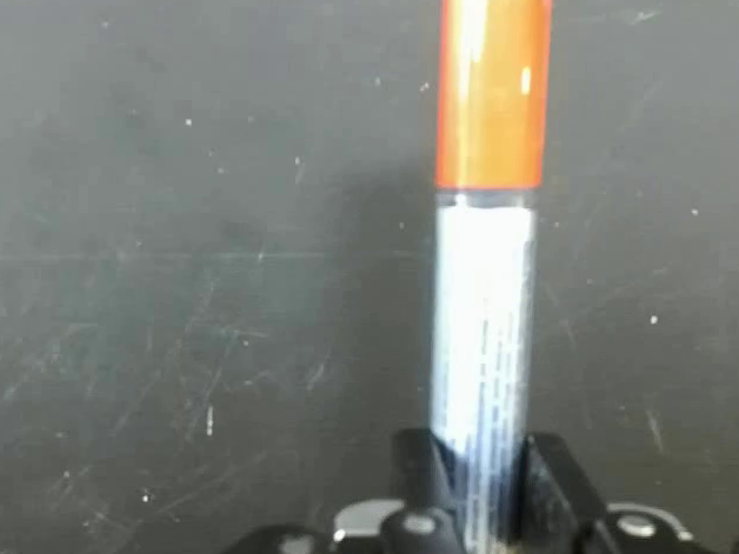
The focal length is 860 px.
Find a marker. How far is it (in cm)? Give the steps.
Location: (493, 275)
Edges: (436, 283), (531, 287)
Apparent span = sqrt((531 - 436)^2 + (287 - 283)^2) = 95 px
True span ≈ 1.7 cm
Distance from the camera = focal length * true span / apparent span = 860 * 1.7 / 95 = 15.4 cm
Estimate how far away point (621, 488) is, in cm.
25.5
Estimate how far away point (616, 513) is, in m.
0.132
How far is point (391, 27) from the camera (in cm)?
21.6
